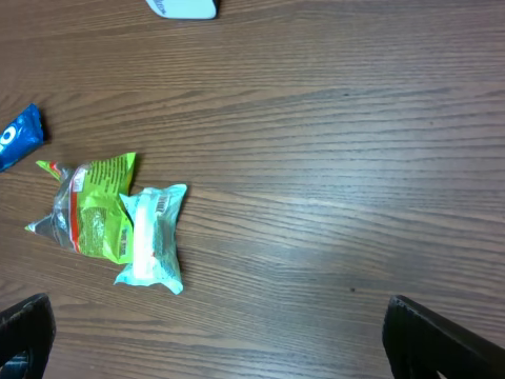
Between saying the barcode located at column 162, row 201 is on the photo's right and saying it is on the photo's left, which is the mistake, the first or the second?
The first
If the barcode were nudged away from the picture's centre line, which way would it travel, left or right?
Left
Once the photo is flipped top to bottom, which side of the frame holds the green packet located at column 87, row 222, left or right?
Left
